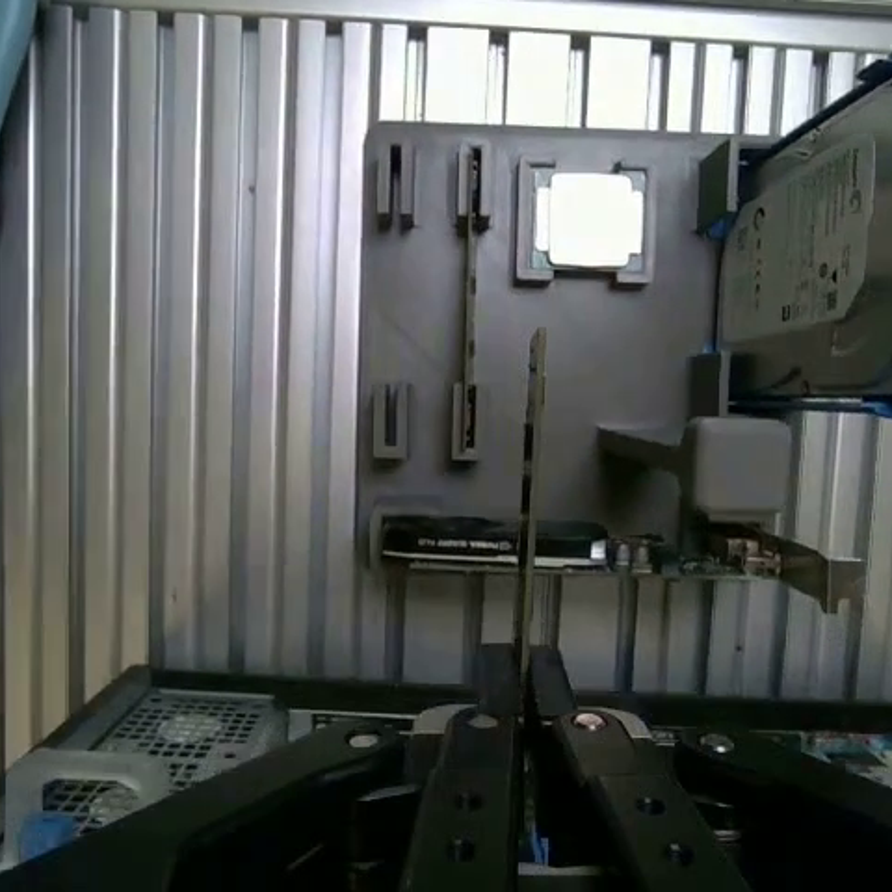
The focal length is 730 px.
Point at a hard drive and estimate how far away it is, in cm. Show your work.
Pixel: (850, 268)
Opposite edges: (853, 95), (853, 396)
Size in the image = 396 - 95 = 301 px
True size ≈ 10.2 cm
Depth = focal length * true size / size in the image = 730 * 10.2 / 301 = 24.7 cm
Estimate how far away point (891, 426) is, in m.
0.372
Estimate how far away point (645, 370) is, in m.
0.359
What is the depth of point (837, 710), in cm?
36.0
